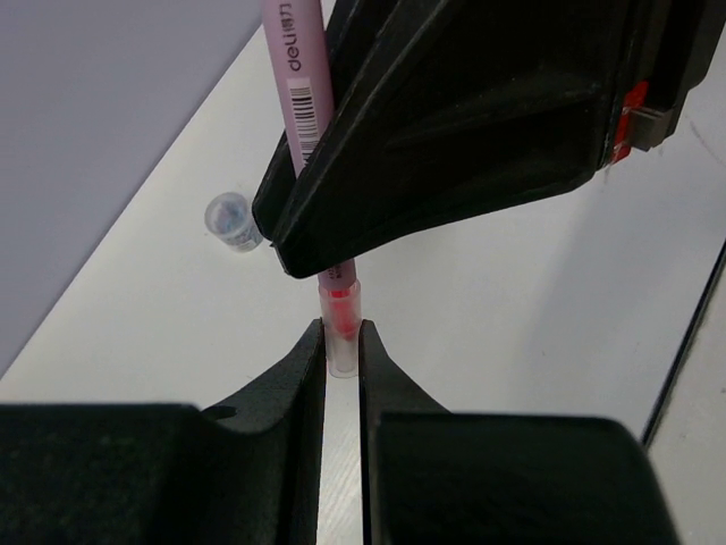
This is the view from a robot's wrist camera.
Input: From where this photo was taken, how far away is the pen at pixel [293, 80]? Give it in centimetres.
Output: 8.8 cm
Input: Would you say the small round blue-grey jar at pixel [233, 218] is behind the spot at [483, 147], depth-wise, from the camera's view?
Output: Yes
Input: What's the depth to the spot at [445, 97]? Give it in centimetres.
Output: 9.3 cm
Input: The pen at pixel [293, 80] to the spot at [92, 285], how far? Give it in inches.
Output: 25.1 in
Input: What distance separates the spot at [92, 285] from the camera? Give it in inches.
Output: 24.1 in
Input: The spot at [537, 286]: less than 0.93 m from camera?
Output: Yes
